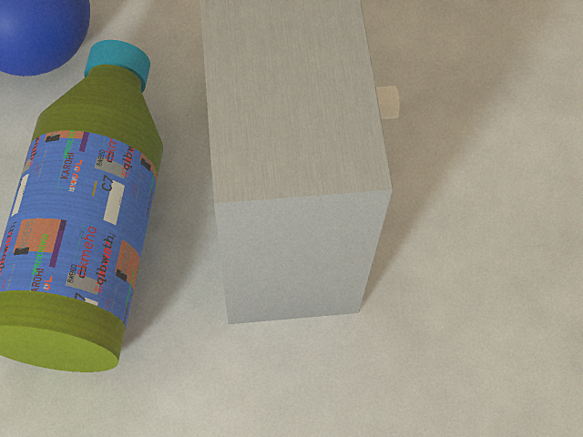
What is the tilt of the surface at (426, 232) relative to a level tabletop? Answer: 0 degrees
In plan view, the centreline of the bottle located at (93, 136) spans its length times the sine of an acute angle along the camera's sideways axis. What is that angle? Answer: 4 degrees
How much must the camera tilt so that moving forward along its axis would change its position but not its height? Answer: 64 degrees
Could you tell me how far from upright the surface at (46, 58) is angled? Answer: 3 degrees
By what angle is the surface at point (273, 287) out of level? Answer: 90 degrees
